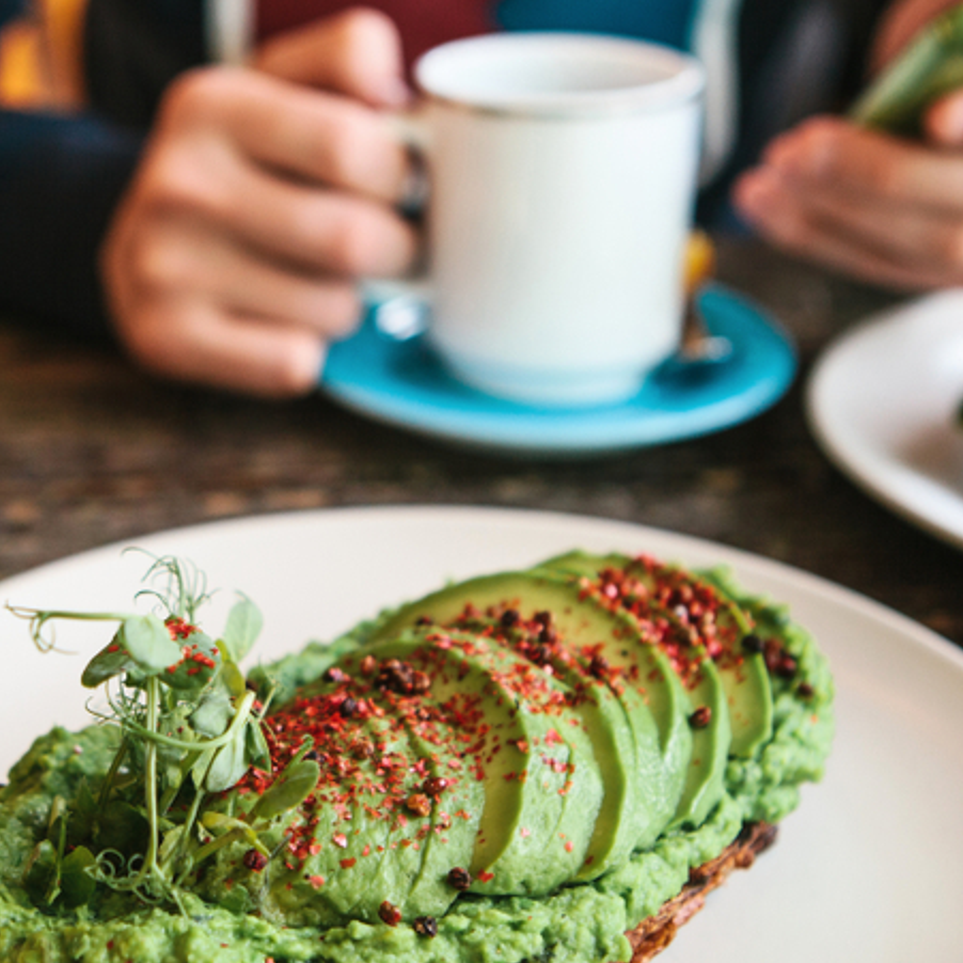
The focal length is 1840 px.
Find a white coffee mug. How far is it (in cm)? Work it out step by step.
Location: (558, 208)
Endpoints: (554, 404), (558, 33)
Span in pixels = sqrt((558 - 554)^2 + (404 - 33)^2) = 371 px
Actual span ≈ 10.7 cm
Depth = focal length * actual span / span in pixels = 1840 * 10.7 / 371 = 53.1 cm
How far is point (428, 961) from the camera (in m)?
0.31
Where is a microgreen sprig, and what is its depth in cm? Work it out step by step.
Location: (165, 750)
Endpoints: (139, 895), (195, 571)
Span in pixels = sqrt((195 - 139)^2 + (895 - 571)^2) = 329 px
Actual span ≈ 5.7 cm
Depth = focal length * actual span / span in pixels = 1840 * 5.7 / 329 = 31.9 cm
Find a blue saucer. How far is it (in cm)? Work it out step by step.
Location: (583, 430)
Endpoints: (327, 391), (788, 383)
Span in pixels = sqrt((788 - 327)^2 + (391 - 383)^2) = 461 px
Actual span ≈ 13.8 cm
Depth = focal length * actual span / span in pixels = 1840 * 13.8 / 461 = 55.1 cm
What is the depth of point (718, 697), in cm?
34.9
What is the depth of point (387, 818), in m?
0.32
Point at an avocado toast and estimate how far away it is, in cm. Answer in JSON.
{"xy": [336, 863], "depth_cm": 31.5}
